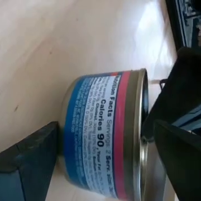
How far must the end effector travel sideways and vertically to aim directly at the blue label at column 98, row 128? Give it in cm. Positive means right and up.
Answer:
-0.4, 0.6
